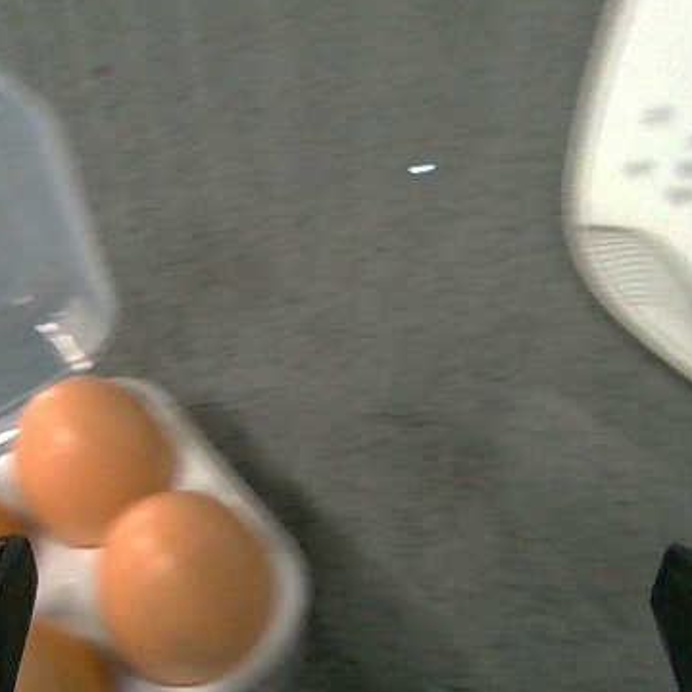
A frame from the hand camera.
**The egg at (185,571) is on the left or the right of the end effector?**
left

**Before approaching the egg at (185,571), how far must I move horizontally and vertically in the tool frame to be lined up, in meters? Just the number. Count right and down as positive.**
(-0.027, 0.049)

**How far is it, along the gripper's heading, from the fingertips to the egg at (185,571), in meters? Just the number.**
0.051

